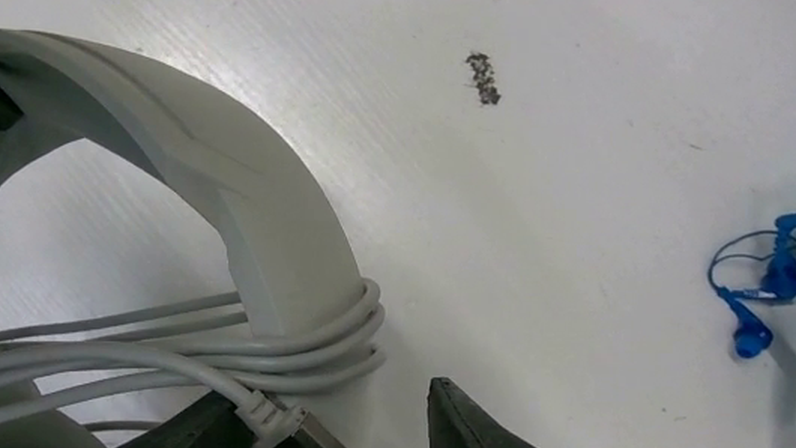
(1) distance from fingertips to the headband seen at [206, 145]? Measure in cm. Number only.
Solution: 7
